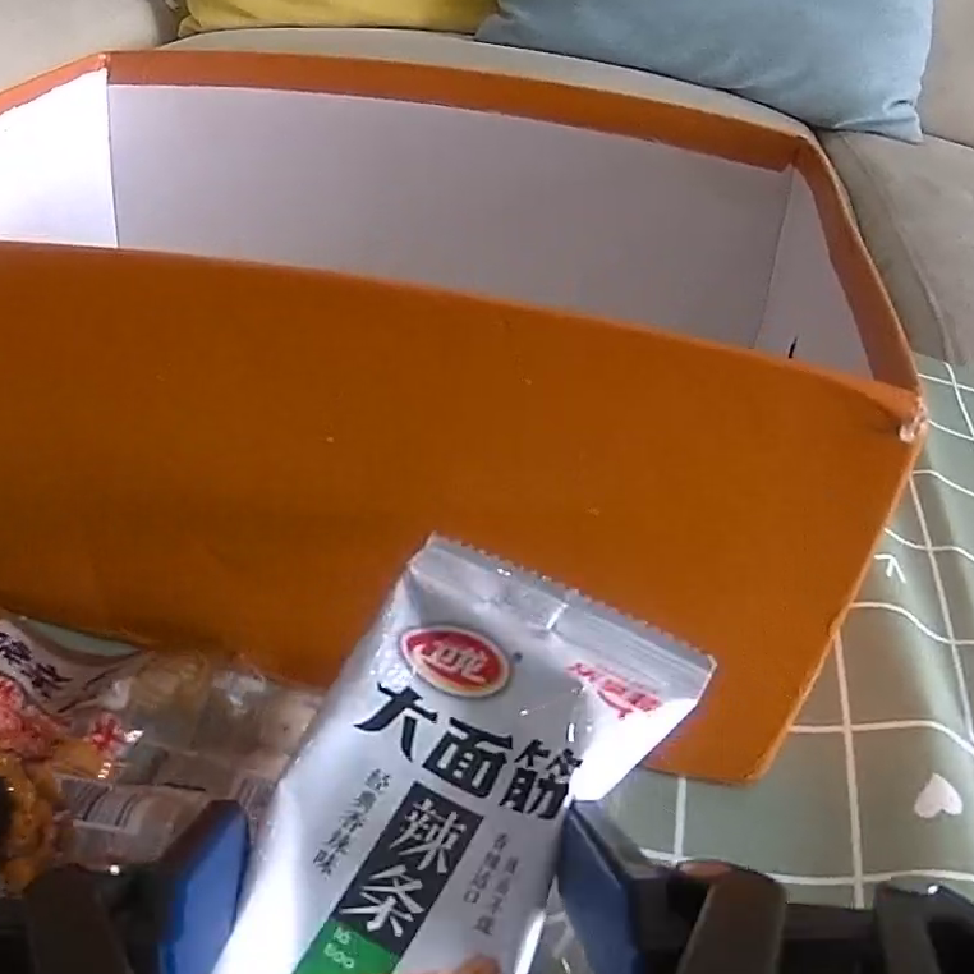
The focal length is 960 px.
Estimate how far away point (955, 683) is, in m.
0.261
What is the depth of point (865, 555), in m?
0.182
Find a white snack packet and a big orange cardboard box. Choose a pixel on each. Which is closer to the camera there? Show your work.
White snack packet: pixel (495, 695), depth ≈ 15.4 cm
Big orange cardboard box: pixel (161, 344), depth ≈ 18.9 cm
Depths: 15.4 < 18.9
Answer: white snack packet
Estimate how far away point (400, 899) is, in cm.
13.7
